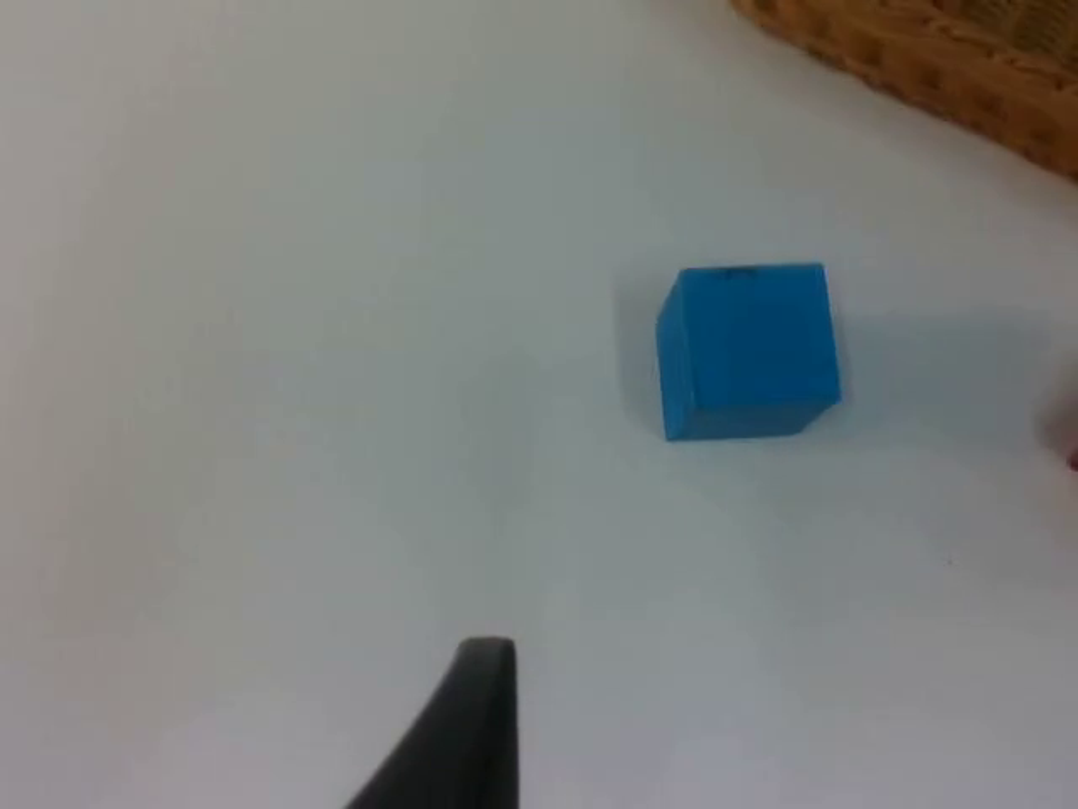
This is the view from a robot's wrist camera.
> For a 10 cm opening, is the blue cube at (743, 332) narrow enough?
Yes.
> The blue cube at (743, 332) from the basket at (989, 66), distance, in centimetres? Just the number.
13.0
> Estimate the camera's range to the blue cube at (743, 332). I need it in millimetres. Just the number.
344
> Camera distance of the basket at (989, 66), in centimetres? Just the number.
36.2
